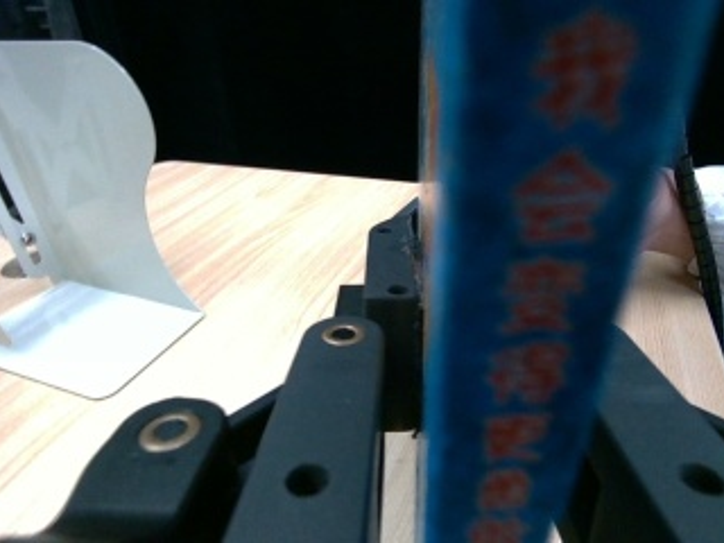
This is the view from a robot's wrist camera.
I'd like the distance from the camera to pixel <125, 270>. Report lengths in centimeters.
~36.0 centimeters
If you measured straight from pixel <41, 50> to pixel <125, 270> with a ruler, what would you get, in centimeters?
~14.2 centimeters
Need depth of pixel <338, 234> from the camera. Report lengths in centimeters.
~44.2 centimeters
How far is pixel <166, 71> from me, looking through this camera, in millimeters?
~1072 millimeters
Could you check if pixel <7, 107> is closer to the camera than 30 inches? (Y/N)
Y
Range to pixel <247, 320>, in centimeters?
~34.0 centimeters
